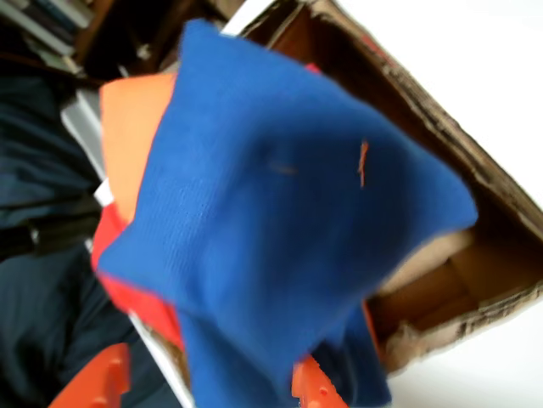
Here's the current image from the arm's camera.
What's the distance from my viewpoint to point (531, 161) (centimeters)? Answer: 16.0 centimeters.
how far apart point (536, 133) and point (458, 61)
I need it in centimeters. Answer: 5.7 centimeters.
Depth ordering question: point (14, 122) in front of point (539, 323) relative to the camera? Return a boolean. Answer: False
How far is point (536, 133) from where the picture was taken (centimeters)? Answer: 15.6 centimeters.
